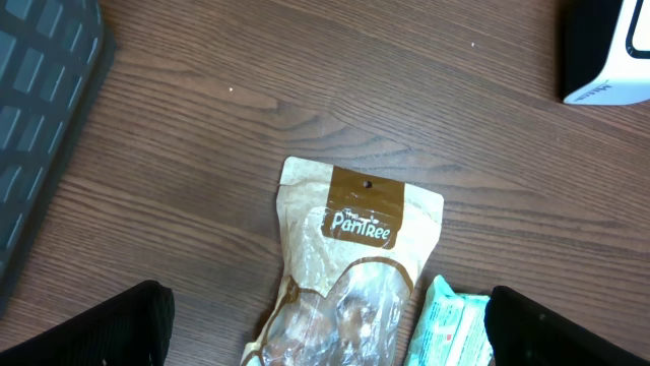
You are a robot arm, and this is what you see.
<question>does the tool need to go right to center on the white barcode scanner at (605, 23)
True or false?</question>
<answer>True</answer>
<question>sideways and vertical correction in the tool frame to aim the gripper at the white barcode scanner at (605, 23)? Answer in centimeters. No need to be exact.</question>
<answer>Right: 24 centimeters; up: 7 centimeters</answer>
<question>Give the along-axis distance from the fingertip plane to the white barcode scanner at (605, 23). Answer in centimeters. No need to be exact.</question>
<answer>24 centimeters</answer>
